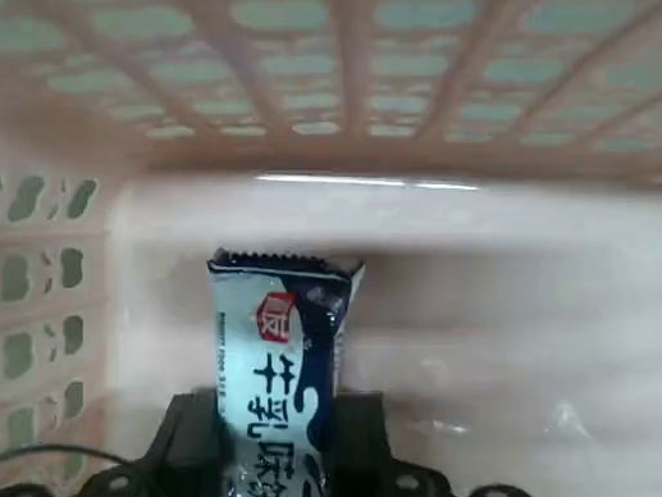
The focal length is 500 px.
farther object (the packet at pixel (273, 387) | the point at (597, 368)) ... point at (597, 368)
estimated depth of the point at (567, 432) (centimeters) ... 17
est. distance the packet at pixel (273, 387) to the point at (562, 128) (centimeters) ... 10
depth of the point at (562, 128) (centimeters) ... 13
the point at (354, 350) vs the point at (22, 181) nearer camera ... point at (22, 181)
